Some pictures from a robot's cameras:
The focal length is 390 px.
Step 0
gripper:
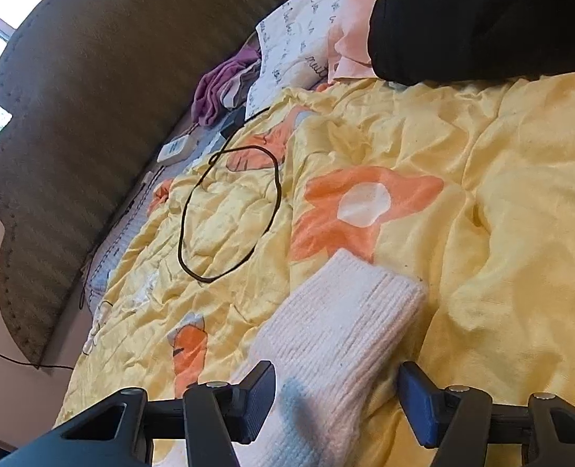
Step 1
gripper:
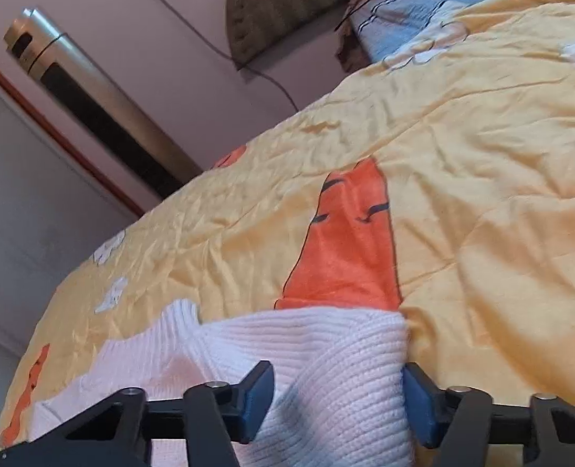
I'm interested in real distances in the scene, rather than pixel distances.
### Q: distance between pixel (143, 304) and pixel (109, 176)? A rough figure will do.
Around 128 centimetres, point to point.

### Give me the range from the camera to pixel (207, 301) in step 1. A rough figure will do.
Maybe 29 centimetres.

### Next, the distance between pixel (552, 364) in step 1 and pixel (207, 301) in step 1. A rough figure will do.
Estimated: 24 centimetres.

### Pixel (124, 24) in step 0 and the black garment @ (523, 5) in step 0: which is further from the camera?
Pixel (124, 24) in step 0 is the more distant one.

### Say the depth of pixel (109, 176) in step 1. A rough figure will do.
Estimated at 146 centimetres.

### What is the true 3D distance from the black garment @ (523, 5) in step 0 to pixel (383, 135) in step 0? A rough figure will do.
Just about 13 centimetres.

